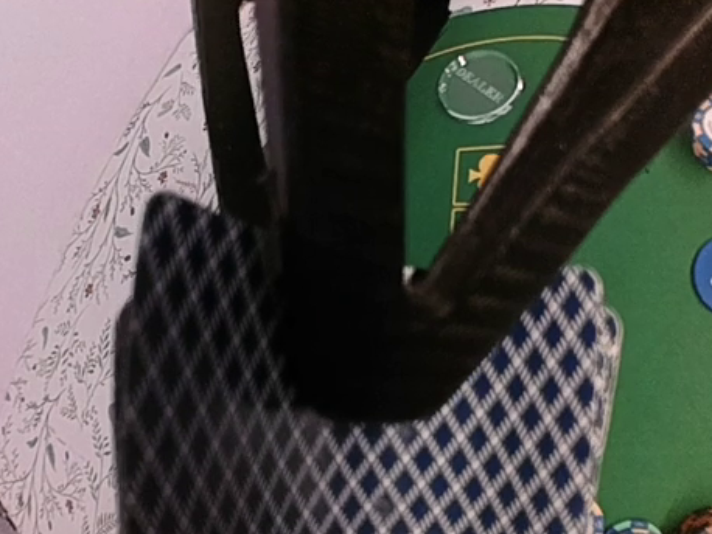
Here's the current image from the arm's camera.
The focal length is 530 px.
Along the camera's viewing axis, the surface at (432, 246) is 0.344 m out.
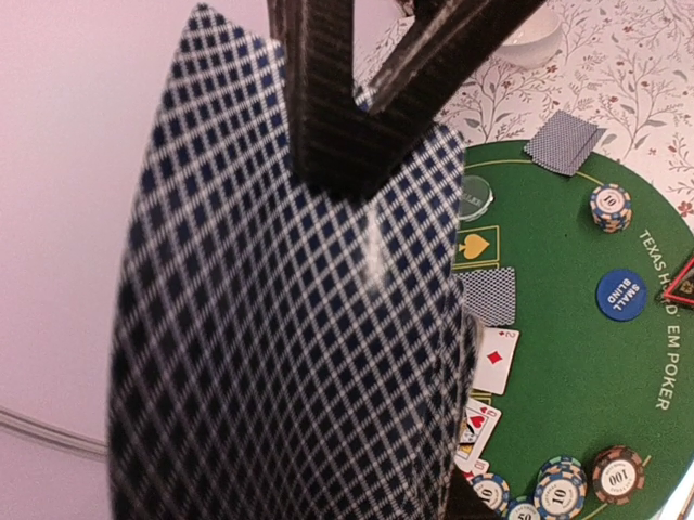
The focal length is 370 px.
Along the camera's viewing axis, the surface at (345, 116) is 0.059 m out.
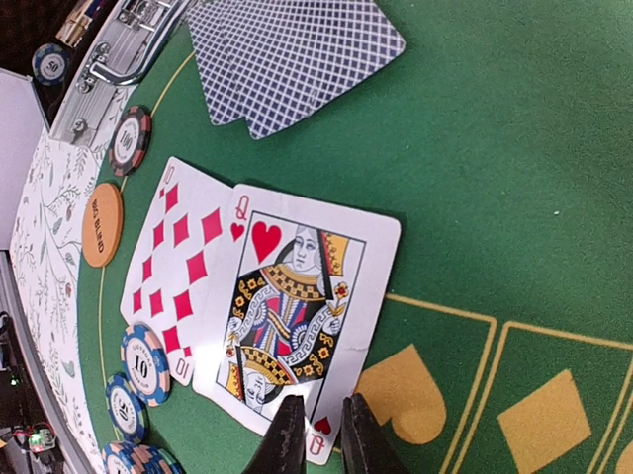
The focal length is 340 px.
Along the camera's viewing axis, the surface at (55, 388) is 0.201 m out.
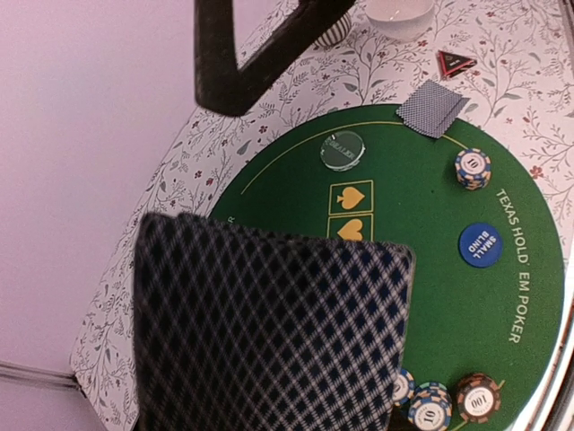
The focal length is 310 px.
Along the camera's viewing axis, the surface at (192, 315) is 0.050 m out.
